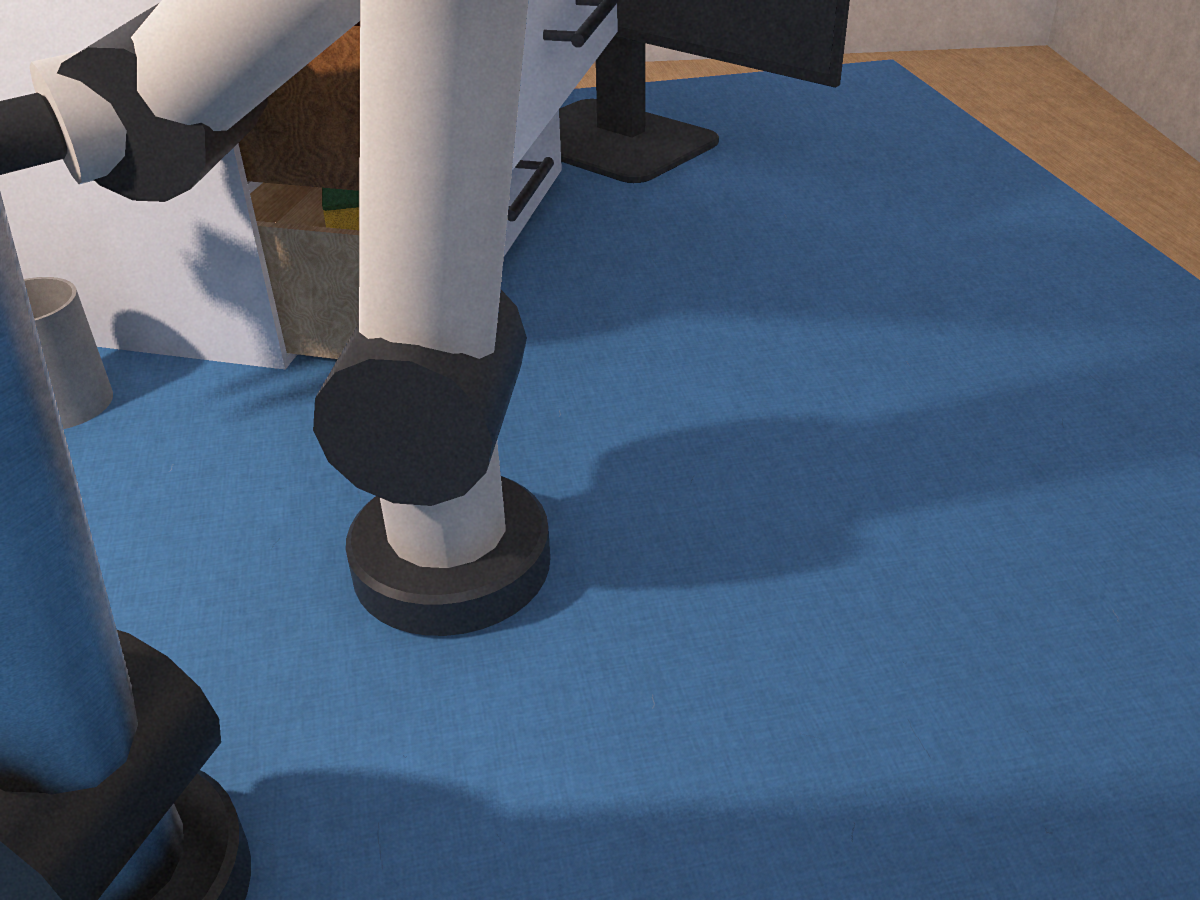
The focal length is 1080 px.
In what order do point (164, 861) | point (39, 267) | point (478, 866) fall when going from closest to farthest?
1. point (164, 861)
2. point (478, 866)
3. point (39, 267)

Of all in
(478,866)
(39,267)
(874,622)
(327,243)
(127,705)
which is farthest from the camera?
(39,267)

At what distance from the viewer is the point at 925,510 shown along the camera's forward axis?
746mm

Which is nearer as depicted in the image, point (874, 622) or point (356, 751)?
point (356, 751)

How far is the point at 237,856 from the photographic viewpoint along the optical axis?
0.512 metres

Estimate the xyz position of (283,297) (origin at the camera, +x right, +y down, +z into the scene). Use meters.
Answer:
(-0.259, -0.125, 0.878)

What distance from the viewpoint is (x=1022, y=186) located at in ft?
3.840

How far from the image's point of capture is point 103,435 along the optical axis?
83.6 cm

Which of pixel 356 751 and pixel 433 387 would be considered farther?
pixel 356 751

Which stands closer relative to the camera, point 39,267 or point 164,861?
point 164,861

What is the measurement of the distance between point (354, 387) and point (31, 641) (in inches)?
8.92

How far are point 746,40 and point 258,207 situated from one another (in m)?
0.523

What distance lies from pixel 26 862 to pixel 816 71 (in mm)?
951

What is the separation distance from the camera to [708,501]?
75.8 cm

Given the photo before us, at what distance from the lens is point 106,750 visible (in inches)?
16.91

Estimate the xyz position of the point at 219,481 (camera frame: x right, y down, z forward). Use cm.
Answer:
(-27.9, 2.3, 78.7)

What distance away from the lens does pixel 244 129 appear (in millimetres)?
731

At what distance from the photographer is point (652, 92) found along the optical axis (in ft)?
4.700

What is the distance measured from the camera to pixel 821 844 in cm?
54.3

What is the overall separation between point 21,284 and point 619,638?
41.7cm

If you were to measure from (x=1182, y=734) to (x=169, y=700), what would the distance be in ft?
1.722

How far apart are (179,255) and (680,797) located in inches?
23.12

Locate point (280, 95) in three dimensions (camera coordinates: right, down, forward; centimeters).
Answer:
(-22.9, -25.4, 77.0)
